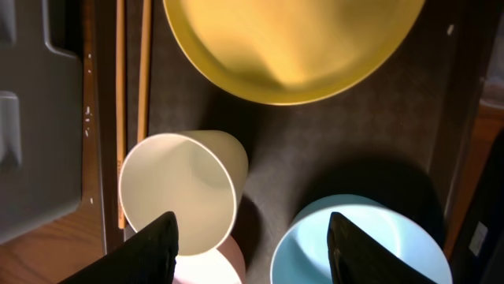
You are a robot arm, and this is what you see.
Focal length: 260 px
What is the separation between the fingertips and the round yellow plate at (x=284, y=51)?
A. 0.152 m
B. 0.292 m
C. 0.079 m
D. 0.561 m
Answer:
A
Check whether the thin wooden chopstick at (x=120, y=24) sits less than 0.4 m away from the jaw tips.
A. No
B. Yes
Answer:
B
How far should the hand move laterally to line up with the blue bowl at (x=300, y=263)?
A. left 0.044 m
B. right 0.044 m
Answer:
B
I'd like the distance from the camera to the blue bowl at (x=300, y=263).
A. 0.104 m
B. 0.223 m
C. 0.152 m
D. 0.327 m
Answer:
B
